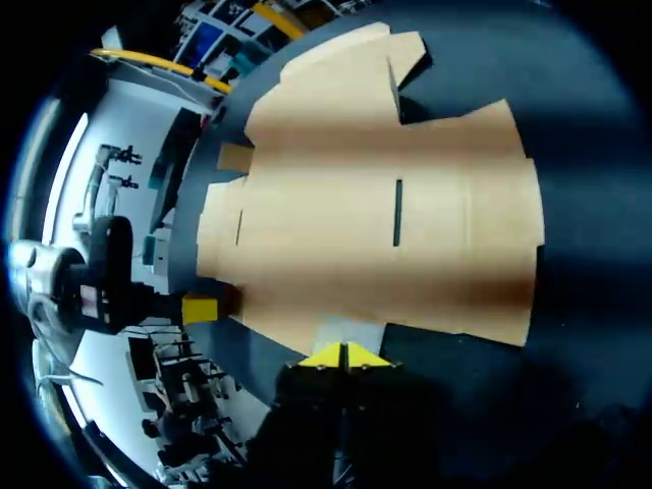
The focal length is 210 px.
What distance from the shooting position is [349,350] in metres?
0.098

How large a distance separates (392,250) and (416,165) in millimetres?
58

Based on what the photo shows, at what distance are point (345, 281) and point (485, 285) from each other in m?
0.089

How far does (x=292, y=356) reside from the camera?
0.169 metres

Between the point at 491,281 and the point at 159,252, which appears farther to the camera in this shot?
the point at 159,252

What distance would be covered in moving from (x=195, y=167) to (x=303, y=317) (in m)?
0.572

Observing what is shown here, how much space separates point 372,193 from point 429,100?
0.302ft

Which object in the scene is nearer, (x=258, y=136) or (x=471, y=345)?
(x=471, y=345)

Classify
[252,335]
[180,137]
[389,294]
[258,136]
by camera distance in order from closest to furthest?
[389,294], [252,335], [258,136], [180,137]

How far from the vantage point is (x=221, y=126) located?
0.381m

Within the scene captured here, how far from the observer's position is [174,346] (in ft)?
5.281

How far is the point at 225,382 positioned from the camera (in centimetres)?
174.0

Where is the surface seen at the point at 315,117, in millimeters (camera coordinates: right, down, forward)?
(-26, -149, 183)

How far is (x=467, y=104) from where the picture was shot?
0.333 feet

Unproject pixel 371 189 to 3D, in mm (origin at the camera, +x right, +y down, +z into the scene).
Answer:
(21, -49, 140)

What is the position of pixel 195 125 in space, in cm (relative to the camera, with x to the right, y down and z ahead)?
(-90.9, -84.8, 89.1)

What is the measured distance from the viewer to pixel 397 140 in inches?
5.16

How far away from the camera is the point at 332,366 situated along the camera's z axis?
7.9cm

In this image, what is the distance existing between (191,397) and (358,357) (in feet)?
7.887

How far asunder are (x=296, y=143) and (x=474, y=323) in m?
0.217

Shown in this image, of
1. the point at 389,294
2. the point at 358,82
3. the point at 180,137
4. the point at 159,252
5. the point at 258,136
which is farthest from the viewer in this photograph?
the point at 159,252

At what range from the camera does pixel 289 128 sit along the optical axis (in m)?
0.204
